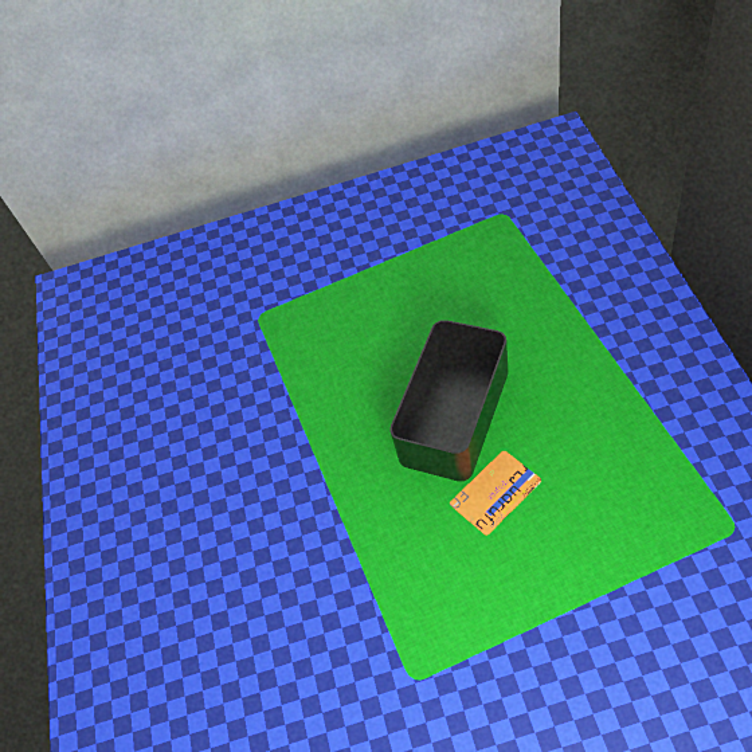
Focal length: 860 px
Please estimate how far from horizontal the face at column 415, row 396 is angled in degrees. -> 89 degrees.
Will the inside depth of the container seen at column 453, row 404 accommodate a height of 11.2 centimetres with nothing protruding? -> No.
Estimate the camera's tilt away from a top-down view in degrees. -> 36 degrees.
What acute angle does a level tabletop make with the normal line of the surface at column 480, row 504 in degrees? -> 90 degrees.
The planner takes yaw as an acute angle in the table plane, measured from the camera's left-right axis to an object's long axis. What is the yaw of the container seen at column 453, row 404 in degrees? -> 69 degrees.
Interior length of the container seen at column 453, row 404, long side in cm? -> 15.6 centimetres.
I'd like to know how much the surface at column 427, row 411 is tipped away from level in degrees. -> 1 degree.
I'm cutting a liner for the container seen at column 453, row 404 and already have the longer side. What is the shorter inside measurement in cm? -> 8.2 centimetres.
